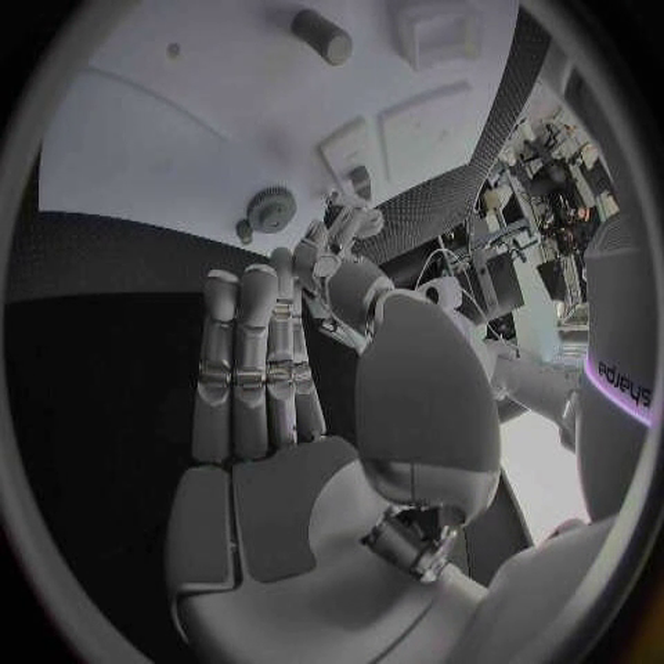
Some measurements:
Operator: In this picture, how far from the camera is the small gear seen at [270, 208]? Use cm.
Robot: 18.9 centimeters, roughly.
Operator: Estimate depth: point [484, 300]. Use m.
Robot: Somewhere near 0.916 meters.
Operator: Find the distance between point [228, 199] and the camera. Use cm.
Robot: 16.5 centimeters.
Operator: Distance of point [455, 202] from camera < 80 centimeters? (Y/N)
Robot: Y
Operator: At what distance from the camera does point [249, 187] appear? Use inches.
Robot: About 6.5 inches.
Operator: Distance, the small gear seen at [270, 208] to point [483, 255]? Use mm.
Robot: My estimate is 1328 millimeters.
